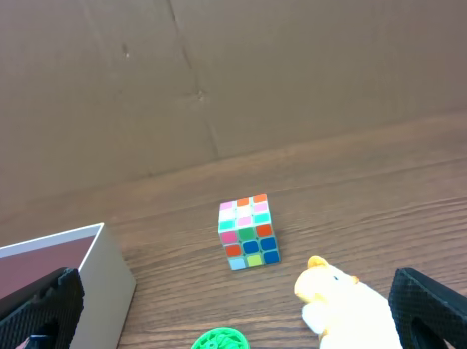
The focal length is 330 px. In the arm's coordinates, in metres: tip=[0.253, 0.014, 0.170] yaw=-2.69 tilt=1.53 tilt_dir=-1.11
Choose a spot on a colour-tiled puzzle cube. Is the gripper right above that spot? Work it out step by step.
Colour-tiled puzzle cube: pixel (247, 233)
Where the gripper would land: below the image
Offset right in the image: about -0.023 m
Offset up in the image: about 0.203 m
Image right, in the arm's axes = (cos(yaw), sin(yaw)) = (cos(-2.69), sin(-2.69)) = (-0.900, -0.436)
Image up, in the arm's axes = (-sin(yaw), cos(yaw)) = (0.436, -0.900)
Move = offset right * image right + offset up * image up = -0.023 * (-0.900, -0.436) + 0.203 * (0.436, -0.900) = (0.109, -0.173) m
Target = tip + move = (0.253, 0.014) + (0.109, -0.173) = (0.362, -0.159) m
Distance to move = sqrt(0.109^2 + (-0.173)^2) = 0.204 m
Lined up (within 0.02 m)? 0.204 >= 0.02, so no
